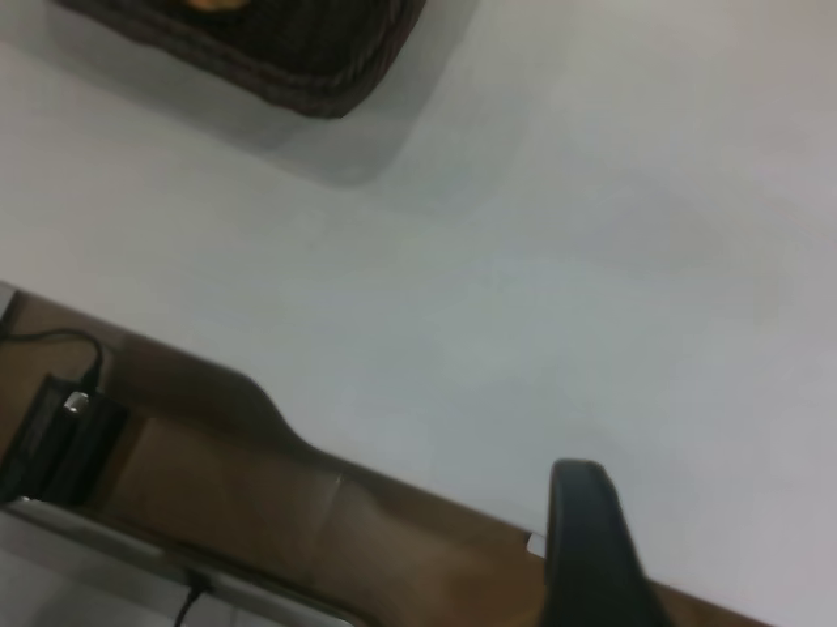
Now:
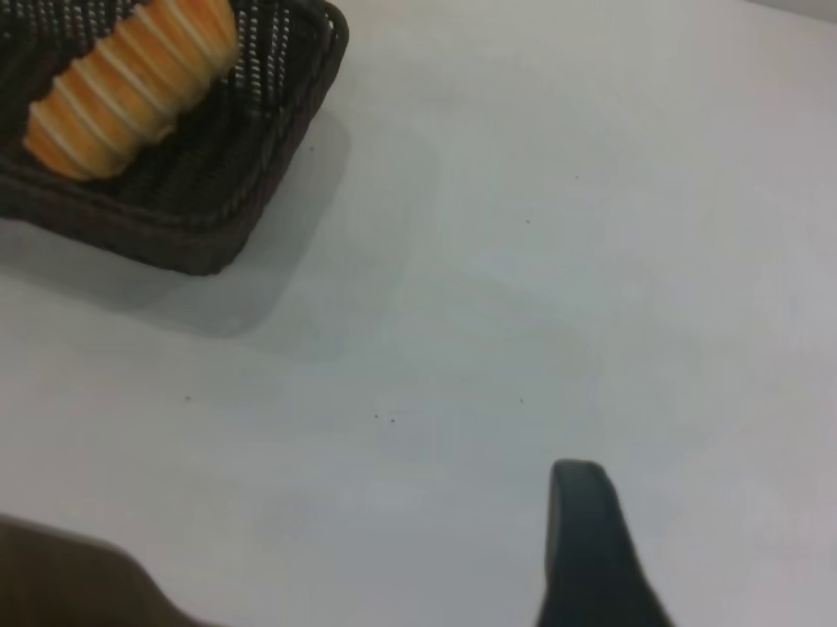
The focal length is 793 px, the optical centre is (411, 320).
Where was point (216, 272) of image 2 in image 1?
[339, 116]
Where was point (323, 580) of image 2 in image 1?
[425, 427]
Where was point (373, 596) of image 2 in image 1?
[468, 446]
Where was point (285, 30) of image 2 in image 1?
out of view
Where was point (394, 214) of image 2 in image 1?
[527, 57]
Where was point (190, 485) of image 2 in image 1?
[310, 329]
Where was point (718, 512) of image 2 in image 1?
[821, 405]
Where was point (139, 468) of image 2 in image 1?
[265, 308]
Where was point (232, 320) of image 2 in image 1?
[353, 168]
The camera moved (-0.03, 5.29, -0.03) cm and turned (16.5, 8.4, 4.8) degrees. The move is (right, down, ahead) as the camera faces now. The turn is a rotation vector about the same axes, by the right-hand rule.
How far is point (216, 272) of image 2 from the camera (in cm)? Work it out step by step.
In image 1: (339, 116)
Lens distortion: small
With the camera's turn undone = (339, 116) rotated by (-16.5, -8.4, -4.8) degrees = (215, 358)
Parallax in y = 358 - 272 = 86 px
Pixels from centre = 358 - 320 = 38 px
Depth = (focal length * move down - pixels from centre * move ahead) / parallax = (793 * 5.29 - 38 * (-0.03)) / 86 = (4194.97 - (-1.14)) / 86 = 4196.11 / 86 = 48.8 cm
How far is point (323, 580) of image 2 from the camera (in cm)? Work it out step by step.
In image 1: (425, 427)
Lens distortion: small
With the camera's turn undone = (425, 427) rotated by (-16.5, -8.4, -4.8) degrees = (324, 682)
Parallax in y = 682 - 580 = 102 px
Pixels from centre = 682 - 320 = 362 px
Depth = (focal length * move down - pixels from centre * move ahead) / parallax = (793 * 5.29 - 362 * (-0.03)) / 102 = (4194.97 - (-10.86)) / 102 = 4205.83 / 102 = 41.2 cm
